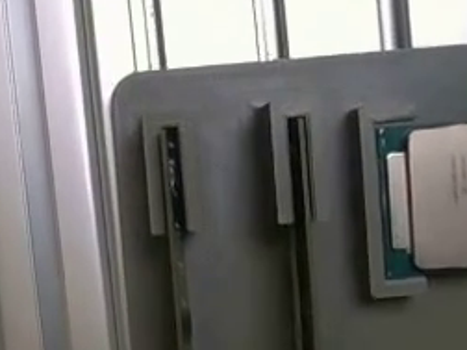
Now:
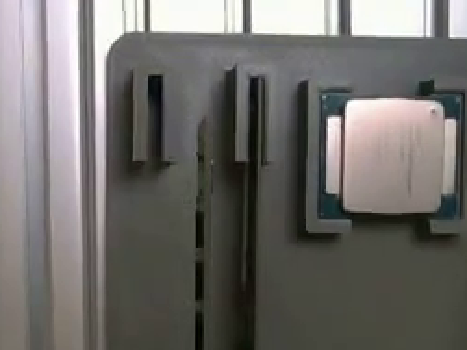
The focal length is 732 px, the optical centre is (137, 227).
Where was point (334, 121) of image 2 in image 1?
[396, 159]
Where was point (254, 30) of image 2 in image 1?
[291, 50]
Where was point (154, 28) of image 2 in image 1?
[168, 60]
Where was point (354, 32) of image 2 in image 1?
[414, 40]
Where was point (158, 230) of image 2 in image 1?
[194, 305]
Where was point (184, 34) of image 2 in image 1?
[201, 68]
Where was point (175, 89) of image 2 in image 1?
[195, 140]
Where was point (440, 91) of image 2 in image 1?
out of view
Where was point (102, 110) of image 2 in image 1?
[113, 166]
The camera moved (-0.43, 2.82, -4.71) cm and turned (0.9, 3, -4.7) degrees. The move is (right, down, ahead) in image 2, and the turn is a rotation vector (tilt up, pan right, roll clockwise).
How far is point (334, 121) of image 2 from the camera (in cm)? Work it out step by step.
Match in image 1: (396, 159)
Lens distortion: small
Corrected for the turn = (396, 159) rotated by (-0.9, -3, 4.7) degrees = (358, 191)
Parallax in y = 191 − 121 = 70 px
Pixels from centre = 191 − 227 = -36 px
Depth = (focal length × move down − pixels from centre × move ahead) ÷ parallax = (732 × 2.82 − (-36) × (-4.71)) ÷ 70 = (2064.24 − 169.56) ÷ 70 = 1894.68 ÷ 70 = 27.1 cm
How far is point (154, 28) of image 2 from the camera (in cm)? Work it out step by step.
Match in image 1: (168, 60)
Lens distortion: small
Corrected for the turn = (168, 60) rotated by (-0.9, -3, 4.7) degrees = (143, 74)
Parallax in y = 74 − 28 = 46 px
Pixels from centre = 74 − 227 = -153 px
Depth = (focal length × move down − pixels from centre × move ahead) ÷ parallax = (732 × 2.82 − (-153) × (-4.71)) ÷ 46 = (2064.24 − 720.63) ÷ 46 = 1343.61 ÷ 46 = 29.2 cm
